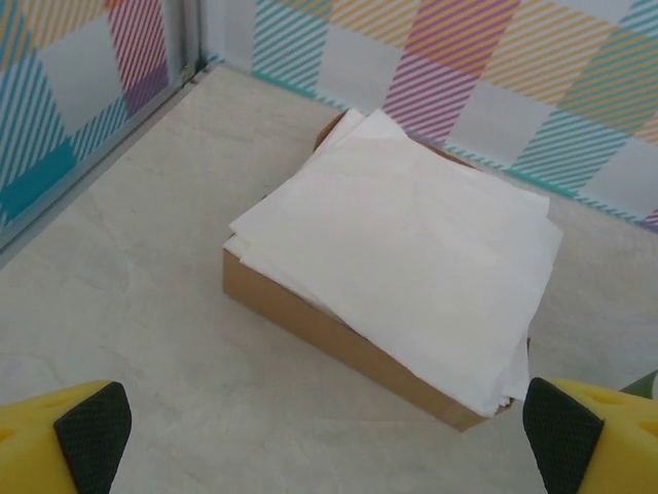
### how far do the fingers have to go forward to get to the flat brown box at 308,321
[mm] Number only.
156

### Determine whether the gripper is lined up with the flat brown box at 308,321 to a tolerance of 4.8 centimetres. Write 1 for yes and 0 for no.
0

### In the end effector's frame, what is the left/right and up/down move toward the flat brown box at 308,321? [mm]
left: 10, down: 92

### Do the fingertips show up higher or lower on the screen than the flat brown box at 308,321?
lower

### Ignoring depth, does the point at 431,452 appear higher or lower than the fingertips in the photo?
lower

